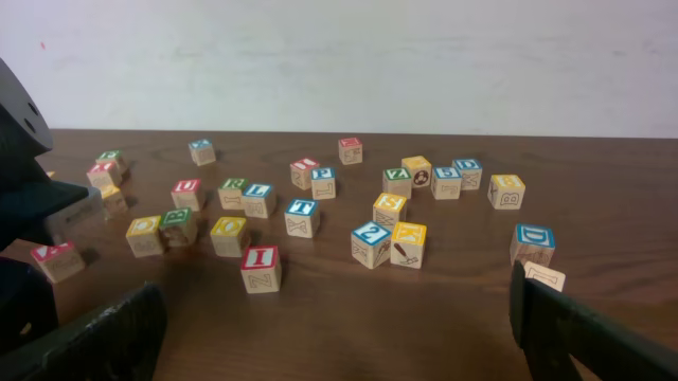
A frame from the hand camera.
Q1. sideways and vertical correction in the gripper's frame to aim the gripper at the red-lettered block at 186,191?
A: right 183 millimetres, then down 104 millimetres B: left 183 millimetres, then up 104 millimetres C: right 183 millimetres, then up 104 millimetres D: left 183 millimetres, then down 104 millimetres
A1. D

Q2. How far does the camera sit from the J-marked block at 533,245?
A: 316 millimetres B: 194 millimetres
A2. A

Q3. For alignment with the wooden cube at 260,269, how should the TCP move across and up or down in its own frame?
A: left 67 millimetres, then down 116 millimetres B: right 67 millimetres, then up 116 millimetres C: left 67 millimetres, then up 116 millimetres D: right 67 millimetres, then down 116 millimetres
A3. A

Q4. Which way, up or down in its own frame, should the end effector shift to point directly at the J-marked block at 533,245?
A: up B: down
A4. B

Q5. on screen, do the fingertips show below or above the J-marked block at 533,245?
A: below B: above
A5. A

